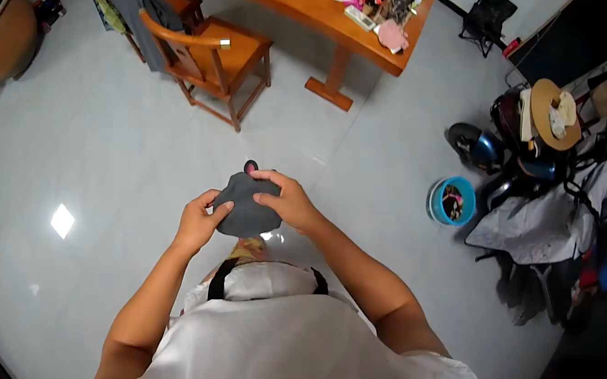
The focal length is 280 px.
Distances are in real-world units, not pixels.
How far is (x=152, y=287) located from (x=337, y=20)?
975 millimetres

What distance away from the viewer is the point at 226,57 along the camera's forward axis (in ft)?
3.519

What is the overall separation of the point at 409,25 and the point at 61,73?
90.25 inches

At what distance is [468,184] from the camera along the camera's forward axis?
54.41 inches

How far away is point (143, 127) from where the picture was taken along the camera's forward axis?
1.383 metres

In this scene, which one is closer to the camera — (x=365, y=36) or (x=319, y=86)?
(x=365, y=36)

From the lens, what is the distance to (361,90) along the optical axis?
1.520 meters

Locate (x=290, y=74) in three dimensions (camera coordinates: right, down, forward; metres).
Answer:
(-0.065, -0.677, 1.544)

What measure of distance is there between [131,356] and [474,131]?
5.458ft

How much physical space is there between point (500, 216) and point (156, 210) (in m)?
1.829

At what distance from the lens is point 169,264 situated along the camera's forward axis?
403 mm

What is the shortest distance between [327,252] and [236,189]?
0.190 meters

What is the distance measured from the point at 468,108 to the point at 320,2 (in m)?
1.492

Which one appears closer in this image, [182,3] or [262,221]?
[262,221]

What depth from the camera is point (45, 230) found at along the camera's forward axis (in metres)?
1.224

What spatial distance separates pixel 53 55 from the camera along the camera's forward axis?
4.421ft

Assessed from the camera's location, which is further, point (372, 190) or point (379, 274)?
point (372, 190)

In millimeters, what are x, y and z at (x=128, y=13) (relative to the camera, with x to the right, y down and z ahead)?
(-714, -728, 820)

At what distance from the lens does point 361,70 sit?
55.64 inches

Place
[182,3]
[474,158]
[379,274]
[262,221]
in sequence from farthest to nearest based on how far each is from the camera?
1. [474,158]
2. [182,3]
3. [262,221]
4. [379,274]

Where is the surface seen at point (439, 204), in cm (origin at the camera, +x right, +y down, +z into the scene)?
(72.1, 9.7, 135.4)

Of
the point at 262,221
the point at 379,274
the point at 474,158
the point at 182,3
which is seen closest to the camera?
the point at 379,274

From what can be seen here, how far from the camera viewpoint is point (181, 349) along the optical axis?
0.270m
